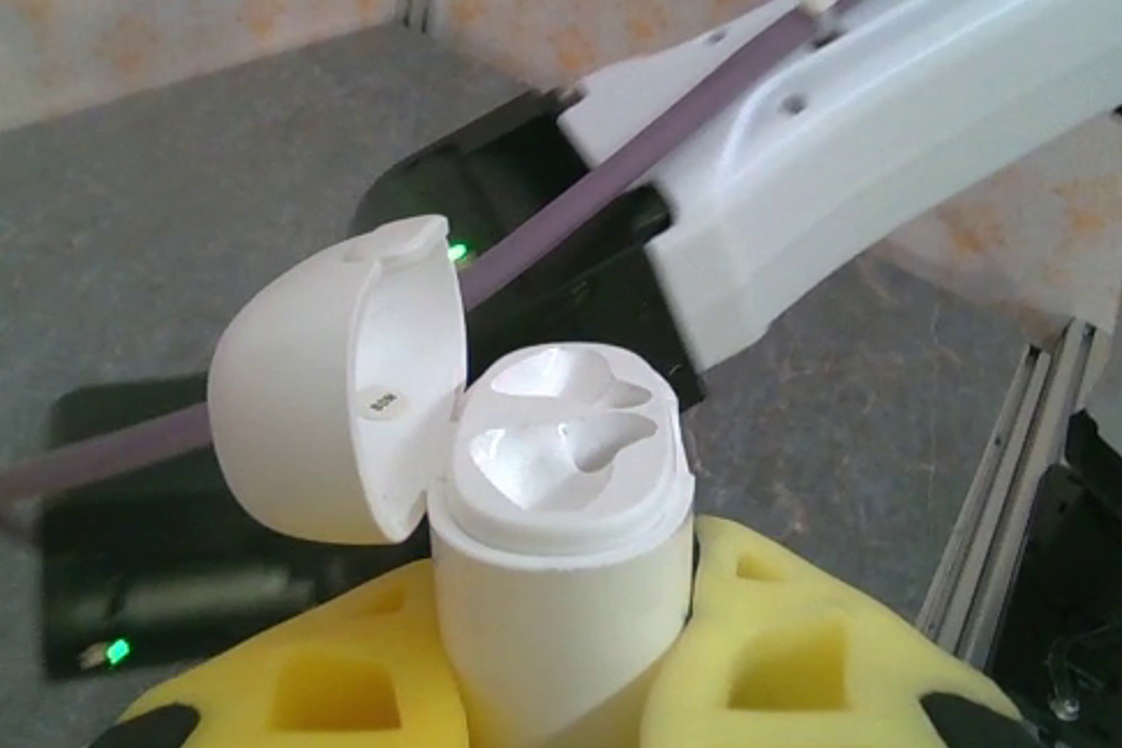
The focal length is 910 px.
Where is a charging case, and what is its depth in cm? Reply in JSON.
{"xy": [559, 566], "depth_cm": 6.1}
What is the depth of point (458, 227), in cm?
20.4
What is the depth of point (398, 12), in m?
1.010
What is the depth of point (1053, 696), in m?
0.447
